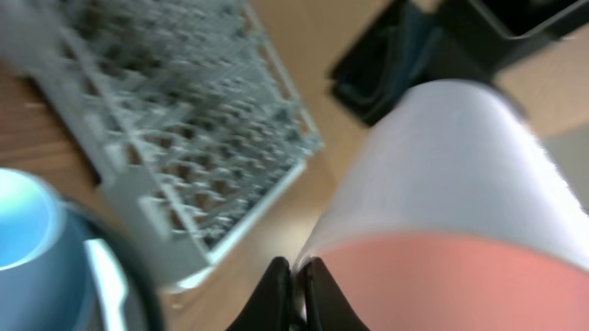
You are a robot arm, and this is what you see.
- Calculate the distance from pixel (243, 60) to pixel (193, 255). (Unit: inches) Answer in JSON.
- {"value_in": 20.4}
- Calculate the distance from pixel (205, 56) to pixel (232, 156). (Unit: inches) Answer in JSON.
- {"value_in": 8.6}
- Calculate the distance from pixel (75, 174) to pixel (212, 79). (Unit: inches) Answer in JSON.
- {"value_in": 13.1}
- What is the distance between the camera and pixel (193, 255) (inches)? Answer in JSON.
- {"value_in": 13.7}
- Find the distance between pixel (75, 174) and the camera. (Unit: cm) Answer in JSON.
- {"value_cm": 35.3}
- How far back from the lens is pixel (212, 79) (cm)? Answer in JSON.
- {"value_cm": 61.3}
